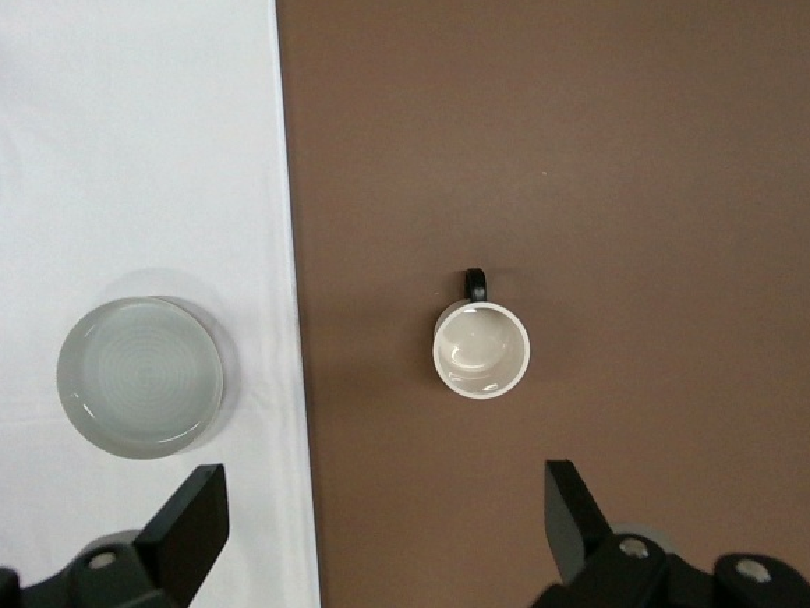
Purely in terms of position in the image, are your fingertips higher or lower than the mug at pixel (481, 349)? lower
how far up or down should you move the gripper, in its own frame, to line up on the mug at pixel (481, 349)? 2.9 inches down
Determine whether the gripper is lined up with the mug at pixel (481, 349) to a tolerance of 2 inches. nope
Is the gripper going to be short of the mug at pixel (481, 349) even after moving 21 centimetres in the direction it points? yep
